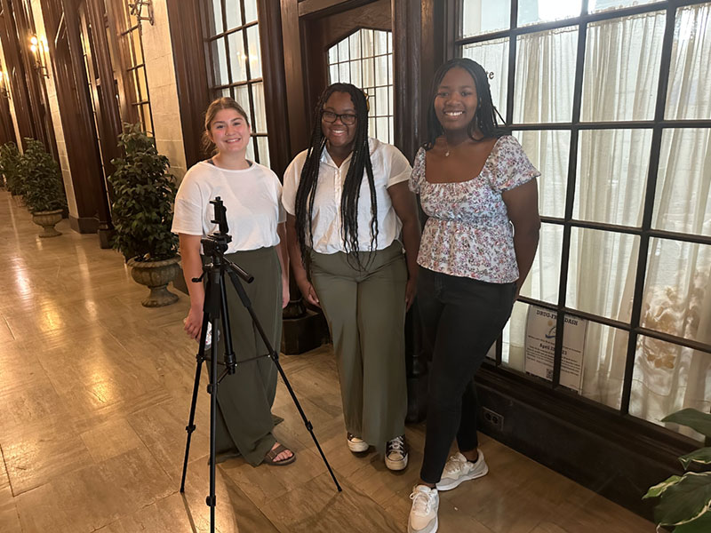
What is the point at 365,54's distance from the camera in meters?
2.73

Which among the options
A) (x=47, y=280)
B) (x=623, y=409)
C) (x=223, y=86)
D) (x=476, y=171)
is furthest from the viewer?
(x=47, y=280)

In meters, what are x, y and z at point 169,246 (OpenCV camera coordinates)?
(-1.54, -0.17, 4.26)

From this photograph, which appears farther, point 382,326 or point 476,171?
point 382,326

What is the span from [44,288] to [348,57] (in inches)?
152

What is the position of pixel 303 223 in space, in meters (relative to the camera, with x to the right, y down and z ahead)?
(-0.20, -0.17, 1.98)

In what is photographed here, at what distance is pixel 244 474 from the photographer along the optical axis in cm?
218

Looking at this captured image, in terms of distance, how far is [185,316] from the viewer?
4062mm

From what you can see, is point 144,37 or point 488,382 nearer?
point 488,382

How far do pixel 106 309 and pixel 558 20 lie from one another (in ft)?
12.9

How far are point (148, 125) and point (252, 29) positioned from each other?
2.08m

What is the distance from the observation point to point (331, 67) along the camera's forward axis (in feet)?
9.59

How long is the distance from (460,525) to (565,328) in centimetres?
84

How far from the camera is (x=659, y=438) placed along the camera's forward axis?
1809mm

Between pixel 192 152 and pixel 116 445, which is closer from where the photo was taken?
pixel 116 445

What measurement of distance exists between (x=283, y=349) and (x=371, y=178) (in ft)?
5.68

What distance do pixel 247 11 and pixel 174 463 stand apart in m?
2.67

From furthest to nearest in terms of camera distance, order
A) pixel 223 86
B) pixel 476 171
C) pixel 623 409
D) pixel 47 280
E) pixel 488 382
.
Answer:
pixel 47 280, pixel 223 86, pixel 488 382, pixel 623 409, pixel 476 171

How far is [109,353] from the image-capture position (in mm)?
3445

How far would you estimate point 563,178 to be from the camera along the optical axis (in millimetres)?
1907

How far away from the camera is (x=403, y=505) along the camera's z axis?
1958mm

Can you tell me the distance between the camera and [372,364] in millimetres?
2033

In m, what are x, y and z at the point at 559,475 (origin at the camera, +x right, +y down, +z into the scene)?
(0.83, 0.85, 2.08)
